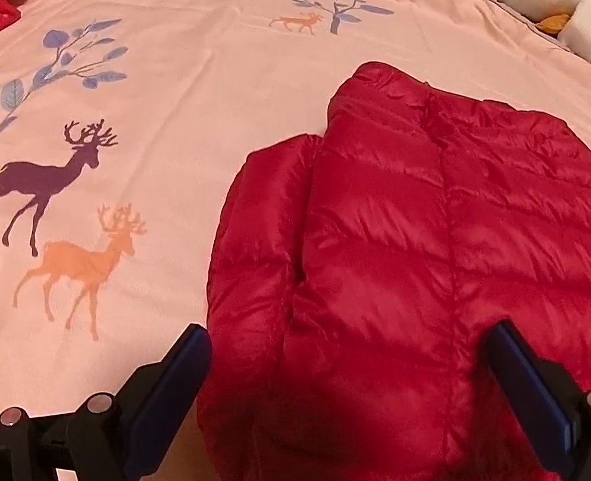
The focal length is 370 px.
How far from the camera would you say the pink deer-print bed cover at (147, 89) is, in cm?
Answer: 26 cm or so.
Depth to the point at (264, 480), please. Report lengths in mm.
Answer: 88 mm or so.
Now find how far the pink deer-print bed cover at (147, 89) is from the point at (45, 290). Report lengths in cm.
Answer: That's roughly 18 cm.
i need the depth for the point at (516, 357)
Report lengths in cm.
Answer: Estimated at 8 cm.
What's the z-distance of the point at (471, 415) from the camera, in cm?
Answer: It's roughly 10 cm from the lens.
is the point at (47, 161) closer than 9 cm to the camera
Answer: Nope
